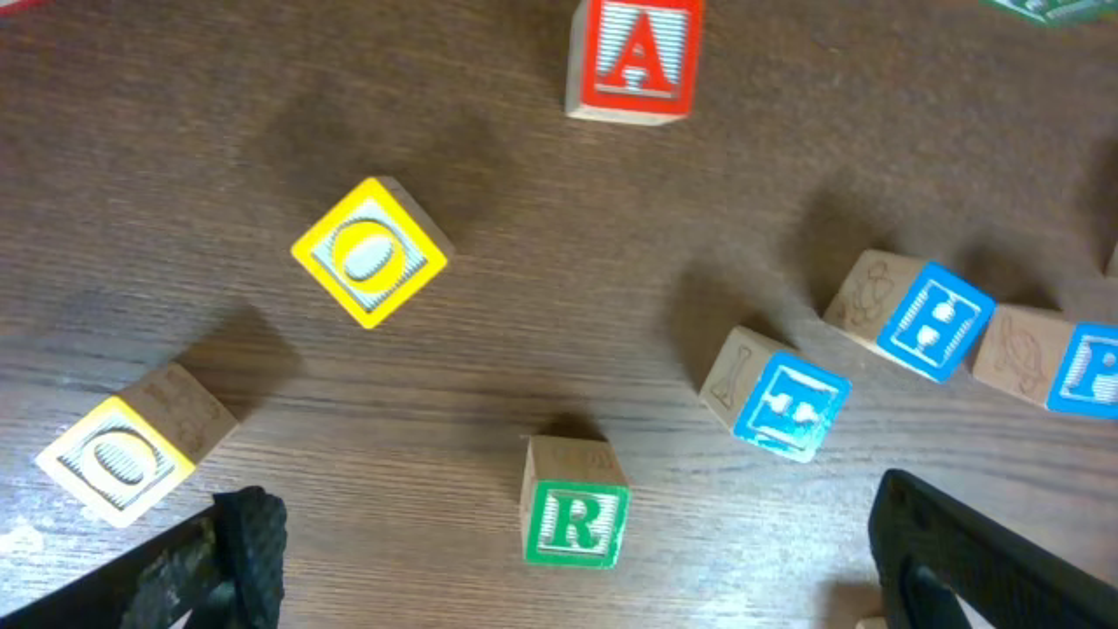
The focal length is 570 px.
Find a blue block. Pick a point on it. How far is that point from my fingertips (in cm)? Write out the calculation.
Where the fingertips would meet: at (554, 516), depth ≈ 9.5 cm
Blue block: at (797, 399), depth ≈ 17.6 cm
Forward = object depth - fingertip depth = 17.6 - 9.5 = 8.1 cm
Right of the fingertips ≈ 7.5 cm
Down from the fingertips ≈ -0.8 cm
Distance = √(forward² + right² + down²) = √(8.1² + 7.5² + (-0.8)²) = 11.1 cm
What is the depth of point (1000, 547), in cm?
6.3
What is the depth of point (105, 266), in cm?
17.4
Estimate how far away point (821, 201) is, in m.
0.193
